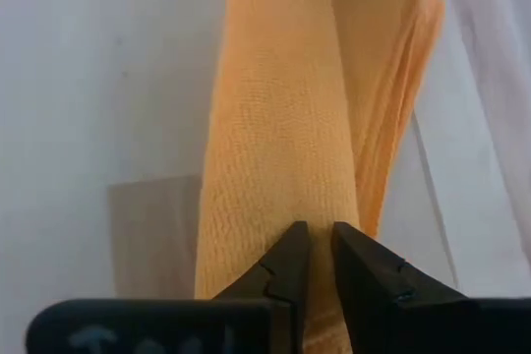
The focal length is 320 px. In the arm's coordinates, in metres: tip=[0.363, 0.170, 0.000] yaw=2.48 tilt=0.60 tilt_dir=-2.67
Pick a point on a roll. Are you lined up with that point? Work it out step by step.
Roll: at (313, 211)
Where the gripper would land if lowered vertically: (320, 233)
Error right in the picture ≈ -0.005 m
Error up in the picture ≈ 0.006 m
Picture right, in the arm's axes = (cos(yaw), sin(yaw)) = (cos(2.48), sin(2.48)) = (-0.789, 0.614)
Picture up, in the arm's axes = (-sin(yaw), cos(yaw)) = (-0.614, -0.789)
Move = error right × picture right + error up × picture up = -0.005 × (-0.789, 0.614) + 0.006 × (-0.614, -0.789) = (0.000, -0.008) m
Target = tip + move = (0.363, 0.170) + (0.000, -0.008) = (0.363, 0.162) m
Distance to move = √(0.000² + (-0.008)²) = 0.008 m
Lined up (within 0.02 m)? 0.008 < 0.02, so yes
